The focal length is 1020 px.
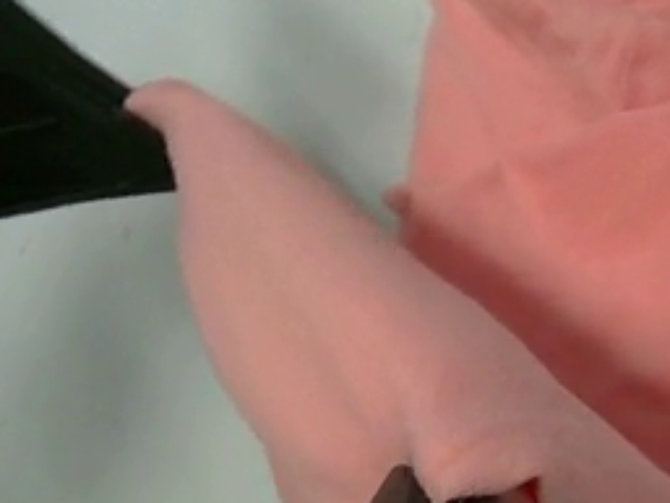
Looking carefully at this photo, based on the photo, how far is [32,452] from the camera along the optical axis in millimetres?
594

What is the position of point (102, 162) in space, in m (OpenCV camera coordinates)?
(-0.065, -0.024, 0.310)

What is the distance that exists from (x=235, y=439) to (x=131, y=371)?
0.098 meters

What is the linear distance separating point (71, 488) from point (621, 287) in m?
0.362

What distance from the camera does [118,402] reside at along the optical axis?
1.738 ft

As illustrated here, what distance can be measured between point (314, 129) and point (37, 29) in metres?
0.148

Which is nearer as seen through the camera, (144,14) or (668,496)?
(668,496)

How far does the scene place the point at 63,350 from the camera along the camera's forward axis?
1.915 feet

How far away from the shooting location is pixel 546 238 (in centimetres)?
31.6

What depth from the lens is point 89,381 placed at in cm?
55.5

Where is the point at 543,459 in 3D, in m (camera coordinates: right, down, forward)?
(0.027, 0.027, 0.128)

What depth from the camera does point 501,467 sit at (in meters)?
0.126

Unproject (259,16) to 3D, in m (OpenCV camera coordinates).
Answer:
(-0.032, -0.104, 0.486)

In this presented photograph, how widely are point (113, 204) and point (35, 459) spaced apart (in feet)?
0.503

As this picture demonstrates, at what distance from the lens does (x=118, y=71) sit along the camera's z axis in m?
0.584

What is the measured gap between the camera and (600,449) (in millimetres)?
137

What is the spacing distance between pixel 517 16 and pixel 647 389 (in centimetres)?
13.8

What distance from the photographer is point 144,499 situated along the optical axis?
0.497 metres

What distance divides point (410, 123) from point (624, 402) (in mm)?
153
